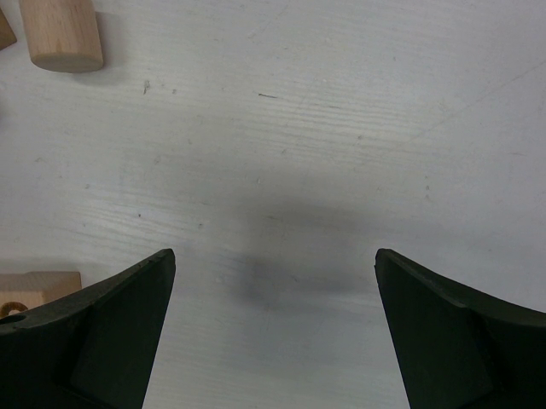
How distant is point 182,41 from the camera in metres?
0.166

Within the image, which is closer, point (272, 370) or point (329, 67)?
point (329, 67)

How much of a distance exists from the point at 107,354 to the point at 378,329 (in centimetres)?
14.0

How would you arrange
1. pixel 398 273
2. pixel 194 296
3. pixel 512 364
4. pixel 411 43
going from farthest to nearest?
pixel 194 296 → pixel 411 43 → pixel 398 273 → pixel 512 364

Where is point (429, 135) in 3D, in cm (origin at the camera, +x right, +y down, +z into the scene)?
(7.6, -3.8, 16.9)

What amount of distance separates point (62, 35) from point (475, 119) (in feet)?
0.643

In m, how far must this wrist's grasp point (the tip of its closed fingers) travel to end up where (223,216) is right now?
0.042

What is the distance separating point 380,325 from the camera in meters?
0.183

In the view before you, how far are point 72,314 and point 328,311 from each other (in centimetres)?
13.3

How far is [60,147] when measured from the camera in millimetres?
175

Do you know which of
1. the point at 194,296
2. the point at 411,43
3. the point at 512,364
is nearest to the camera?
the point at 512,364

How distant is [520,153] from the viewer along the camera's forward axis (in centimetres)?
16.8

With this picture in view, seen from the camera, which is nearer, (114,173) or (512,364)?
(512,364)

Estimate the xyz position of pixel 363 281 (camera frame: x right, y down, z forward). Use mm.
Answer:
(45, 39, 180)

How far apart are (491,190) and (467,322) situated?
0.396 feet

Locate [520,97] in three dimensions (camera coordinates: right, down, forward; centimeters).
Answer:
(12.0, -5.6, 16.5)

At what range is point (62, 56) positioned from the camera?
5.77 inches

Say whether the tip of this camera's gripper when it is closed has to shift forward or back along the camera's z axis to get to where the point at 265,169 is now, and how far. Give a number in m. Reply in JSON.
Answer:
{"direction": "forward", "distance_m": 0.024}

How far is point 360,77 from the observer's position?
16.6 centimetres

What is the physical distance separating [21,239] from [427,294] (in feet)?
0.671

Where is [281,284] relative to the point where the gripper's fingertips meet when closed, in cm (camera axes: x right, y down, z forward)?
(0.3, 2.2, 3.2)

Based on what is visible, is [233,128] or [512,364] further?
[233,128]

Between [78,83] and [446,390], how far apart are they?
203mm

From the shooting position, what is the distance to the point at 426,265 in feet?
0.583

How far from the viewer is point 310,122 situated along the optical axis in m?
0.170

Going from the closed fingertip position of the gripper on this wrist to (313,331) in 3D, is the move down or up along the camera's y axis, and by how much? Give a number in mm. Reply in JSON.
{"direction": "down", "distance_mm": 49}

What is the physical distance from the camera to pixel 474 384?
0.075 meters
